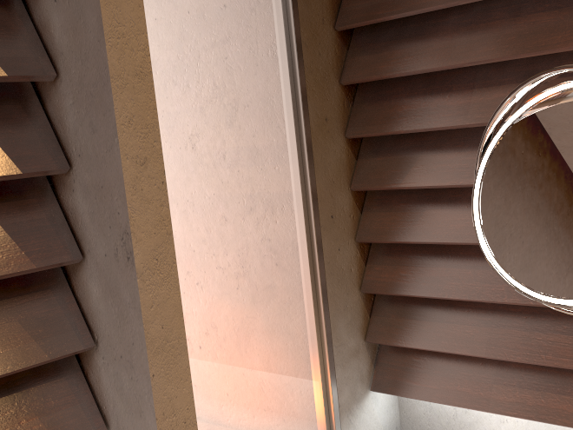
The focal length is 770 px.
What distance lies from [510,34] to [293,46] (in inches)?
28.1

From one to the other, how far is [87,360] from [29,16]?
2.43 ft

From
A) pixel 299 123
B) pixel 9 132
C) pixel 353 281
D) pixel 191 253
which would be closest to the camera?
pixel 9 132

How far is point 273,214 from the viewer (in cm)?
255

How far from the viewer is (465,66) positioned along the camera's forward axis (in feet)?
7.88

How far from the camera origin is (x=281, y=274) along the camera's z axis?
2576 millimetres

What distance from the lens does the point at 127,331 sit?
1.58m

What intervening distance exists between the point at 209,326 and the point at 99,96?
1011mm

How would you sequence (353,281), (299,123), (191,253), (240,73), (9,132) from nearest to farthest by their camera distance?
(9,132) < (191,253) < (240,73) < (299,123) < (353,281)

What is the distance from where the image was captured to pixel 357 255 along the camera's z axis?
9.24 feet

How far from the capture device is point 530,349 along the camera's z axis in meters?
2.39

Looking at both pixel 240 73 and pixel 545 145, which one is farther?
pixel 240 73

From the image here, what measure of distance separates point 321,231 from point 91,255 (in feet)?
3.84

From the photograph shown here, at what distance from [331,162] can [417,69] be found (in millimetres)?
446

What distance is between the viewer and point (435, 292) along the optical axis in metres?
2.59

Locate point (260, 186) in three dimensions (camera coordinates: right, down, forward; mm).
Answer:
(-82, -93, 2509)

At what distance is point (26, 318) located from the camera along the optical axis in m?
1.60

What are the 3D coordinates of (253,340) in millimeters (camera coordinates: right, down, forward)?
(-107, 405, 2479)

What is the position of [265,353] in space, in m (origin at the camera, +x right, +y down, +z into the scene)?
(-0.07, 0.45, 2.52)

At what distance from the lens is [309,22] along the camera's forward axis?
2639 millimetres

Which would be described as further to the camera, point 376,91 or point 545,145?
point 376,91

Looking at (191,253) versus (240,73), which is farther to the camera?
(240,73)

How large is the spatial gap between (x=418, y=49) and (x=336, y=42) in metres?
0.33
